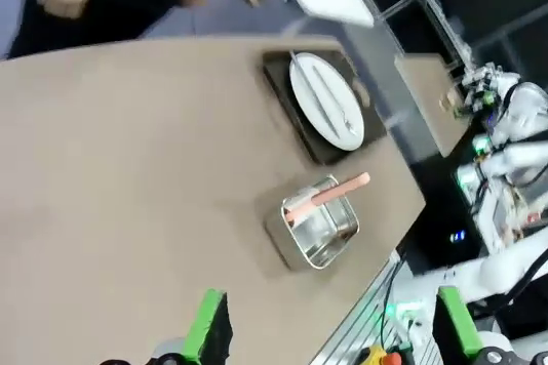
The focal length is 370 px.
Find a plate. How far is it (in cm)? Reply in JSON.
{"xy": [324, 95], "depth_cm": 86.6}
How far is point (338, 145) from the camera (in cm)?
82.6
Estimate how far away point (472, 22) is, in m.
3.717
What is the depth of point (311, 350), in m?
0.572
